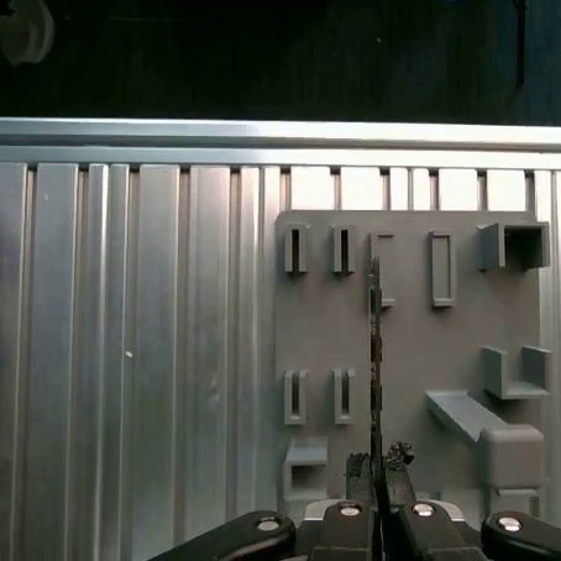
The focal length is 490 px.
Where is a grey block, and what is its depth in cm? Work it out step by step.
Location: (305, 456)
Opposite edges: (305, 439), (305, 499)
Span in the image = 499 - 439 = 60 px
True span ~ 4.4 cm
Depth = focal length * true span / span in the image = 490 * 4.4 / 60 = 35.9 cm
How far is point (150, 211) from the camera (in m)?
0.38
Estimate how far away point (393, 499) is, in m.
0.12
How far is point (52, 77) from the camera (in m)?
1.17
